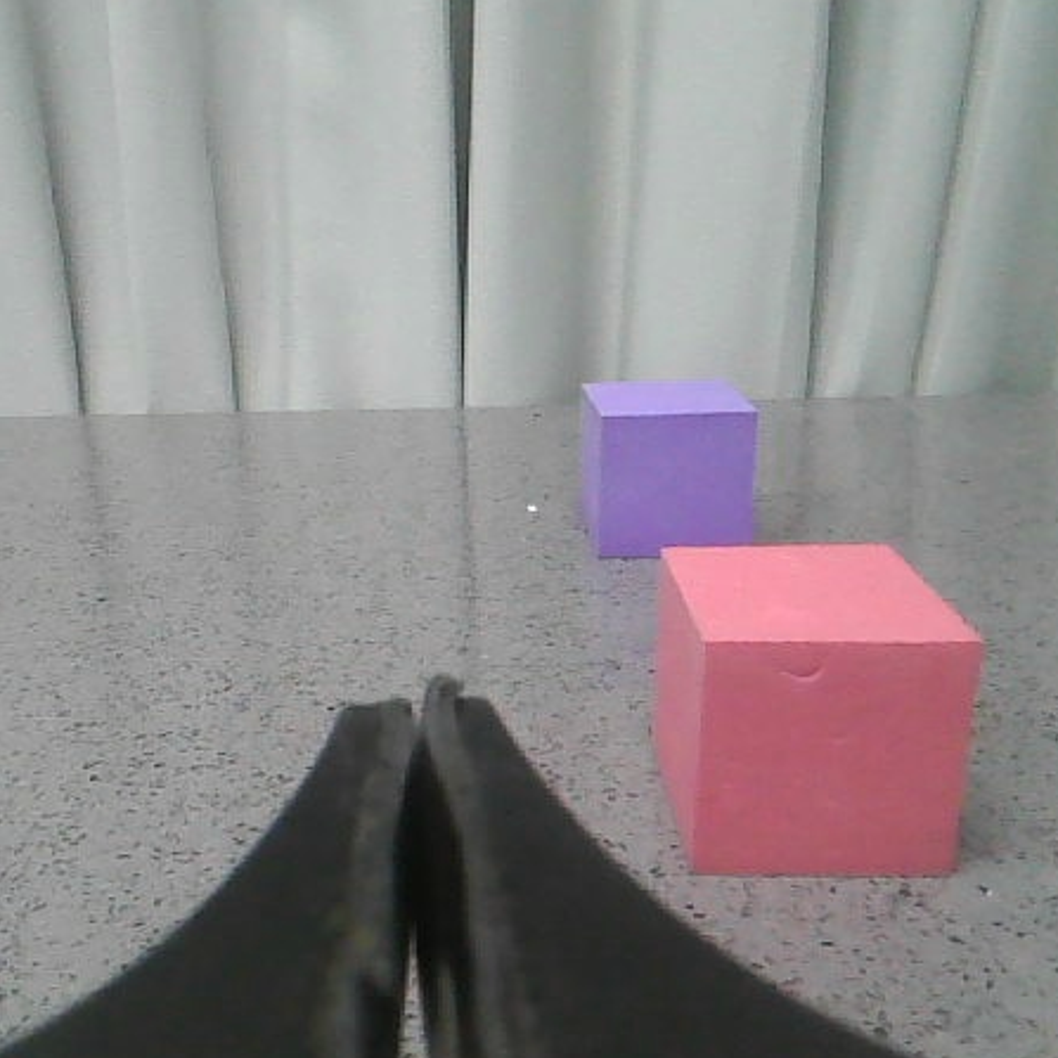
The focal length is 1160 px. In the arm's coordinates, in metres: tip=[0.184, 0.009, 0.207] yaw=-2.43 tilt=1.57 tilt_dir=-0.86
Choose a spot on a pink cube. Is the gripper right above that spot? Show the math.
Pink cube: at (820, 673)
Going straight down, the gripper lands: below the image
Error right in the image ≈ 0.091 m
Error up in the image ≈ 0.132 m
Image right, in the arm's axes = (cos(yaw), sin(yaw)) = (cos(-2.43), sin(-2.43)) = (-0.757, -0.653)
Image up, in the arm's axes = (-sin(yaw), cos(yaw)) = (0.653, -0.757)
Move = error right * image right + error up * image up = 0.091 * (-0.757, -0.653) + 0.132 * (0.653, -0.757) = (0.017, -0.159) m
Goal = tip + move = (0.184, 0.009) + (0.017, -0.159) = (0.201, -0.150) m
Length of the move = sqrt(0.017^2 + (-0.159)^2) = 0.160 m
Lined up (within 0.02 m)? 0.160 >= 0.02, so no
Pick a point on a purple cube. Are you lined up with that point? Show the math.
Purple cube: at (666, 448)
Going straight down, the gripper lands: below the image
Error right in the image ≈ 0.101 m
Error up in the image ≈ 0.334 m
Image right, in the arm's axes = (cos(yaw), sin(yaw)) = (cos(-2.43), sin(-2.43)) = (-0.757, -0.653)
Image up, in the arm's axes = (-sin(yaw), cos(yaw)) = (0.653, -0.757)
Move = error right * image right + error up * image up = 0.101 * (-0.757, -0.653) + 0.334 * (0.653, -0.757) = (0.142, -0.319) m
Goal = tip + move = (0.184, 0.009) + (0.142, -0.319) = (0.326, -0.310) m
Length of the move = sqrt(0.142^2 + (-0.319)^2) = 0.349 m
Lined up (within 0.02 m)? 0.349 >= 0.02, so no
